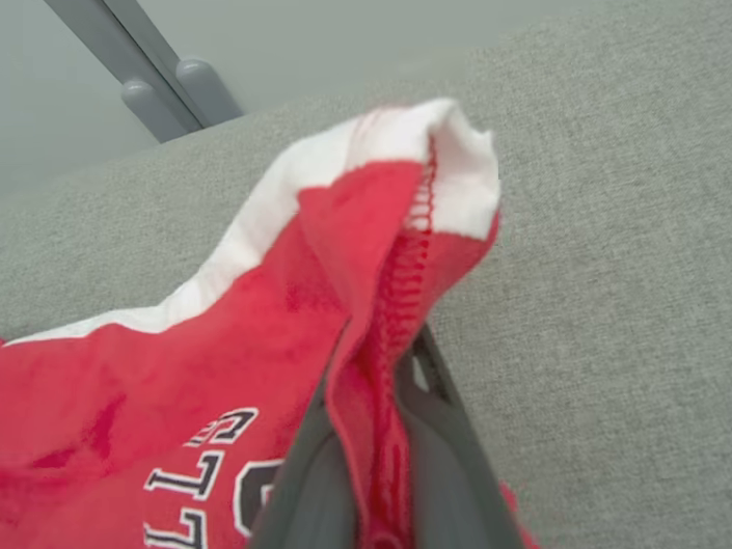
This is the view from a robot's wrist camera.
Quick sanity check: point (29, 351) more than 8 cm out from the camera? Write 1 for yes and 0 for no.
1
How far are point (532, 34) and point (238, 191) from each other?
16.6 cm
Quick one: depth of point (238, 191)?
25.5 cm
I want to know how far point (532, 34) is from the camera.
25.9 cm
